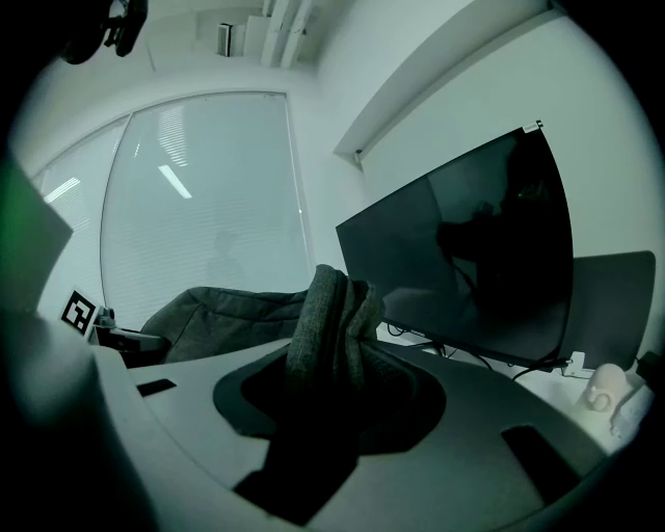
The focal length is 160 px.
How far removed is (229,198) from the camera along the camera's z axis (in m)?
0.675

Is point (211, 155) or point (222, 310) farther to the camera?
point (211, 155)

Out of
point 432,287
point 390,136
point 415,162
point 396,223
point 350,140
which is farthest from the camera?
point 350,140

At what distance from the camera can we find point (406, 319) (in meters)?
0.395

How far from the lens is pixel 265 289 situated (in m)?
0.721

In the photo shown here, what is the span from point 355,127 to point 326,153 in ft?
0.826

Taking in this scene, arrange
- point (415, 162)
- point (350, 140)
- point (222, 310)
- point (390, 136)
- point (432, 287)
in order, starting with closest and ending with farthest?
point (222, 310), point (432, 287), point (415, 162), point (390, 136), point (350, 140)

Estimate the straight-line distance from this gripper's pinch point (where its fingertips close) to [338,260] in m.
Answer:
0.751

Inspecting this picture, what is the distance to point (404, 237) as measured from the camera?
1.111ft

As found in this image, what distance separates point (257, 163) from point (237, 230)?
0.394 m

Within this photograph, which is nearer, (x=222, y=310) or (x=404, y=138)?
(x=222, y=310)

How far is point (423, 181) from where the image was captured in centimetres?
25.6

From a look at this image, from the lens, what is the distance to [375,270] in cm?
46.8

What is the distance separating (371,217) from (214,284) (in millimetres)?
729

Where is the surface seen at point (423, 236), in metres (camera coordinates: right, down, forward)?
(0.187, -0.055, 0.295)

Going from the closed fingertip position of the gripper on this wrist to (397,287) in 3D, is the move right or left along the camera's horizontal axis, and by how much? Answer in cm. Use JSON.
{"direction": "right", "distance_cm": 18.1}

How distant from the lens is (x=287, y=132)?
2.616 ft

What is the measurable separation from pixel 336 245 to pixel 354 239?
337 mm

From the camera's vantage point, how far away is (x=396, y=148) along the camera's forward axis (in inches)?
25.60

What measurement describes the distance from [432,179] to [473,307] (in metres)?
0.246

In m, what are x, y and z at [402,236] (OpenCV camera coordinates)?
(0.162, -0.063, 0.344)

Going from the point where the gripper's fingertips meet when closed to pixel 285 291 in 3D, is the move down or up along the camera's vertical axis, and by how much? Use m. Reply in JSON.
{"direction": "down", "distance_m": 0.088}

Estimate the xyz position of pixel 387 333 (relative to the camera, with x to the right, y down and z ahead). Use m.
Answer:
(0.216, 0.278, 0.576)

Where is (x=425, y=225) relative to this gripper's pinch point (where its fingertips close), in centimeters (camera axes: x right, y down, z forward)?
(19.3, -12.8, 17.7)

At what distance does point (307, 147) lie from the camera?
2.721ft

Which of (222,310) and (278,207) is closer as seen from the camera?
(222,310)

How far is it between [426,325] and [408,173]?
65.9 cm
